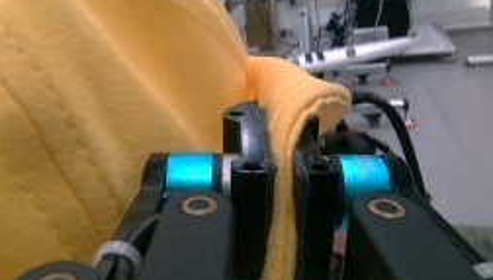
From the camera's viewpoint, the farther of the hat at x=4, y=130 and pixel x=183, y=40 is pixel x=183, y=40.
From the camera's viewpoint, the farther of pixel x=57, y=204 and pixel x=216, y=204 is pixel x=57, y=204.
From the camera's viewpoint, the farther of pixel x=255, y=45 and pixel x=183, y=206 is pixel x=255, y=45.
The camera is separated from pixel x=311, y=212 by 8.5 centimeters.
